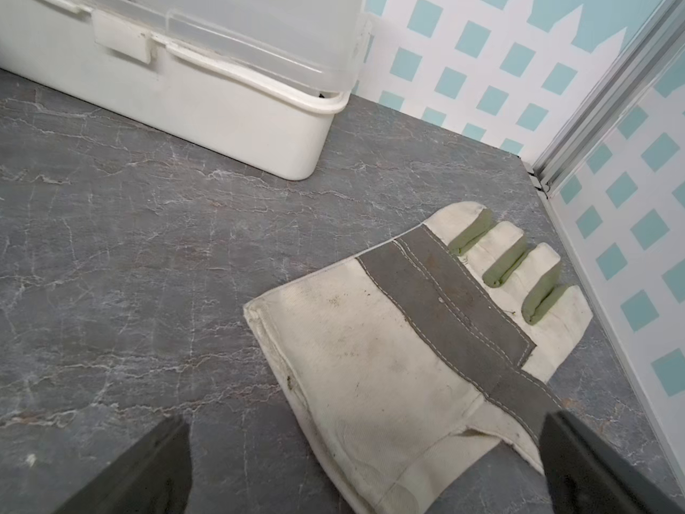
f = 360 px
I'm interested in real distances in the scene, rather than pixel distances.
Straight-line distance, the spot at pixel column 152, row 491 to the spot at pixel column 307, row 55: 21.0 cm.
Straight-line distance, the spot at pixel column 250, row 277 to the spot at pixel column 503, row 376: 17.2 cm.
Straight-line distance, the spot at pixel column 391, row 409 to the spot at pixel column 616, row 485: 13.8 cm.
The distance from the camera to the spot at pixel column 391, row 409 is 19.5 cm.
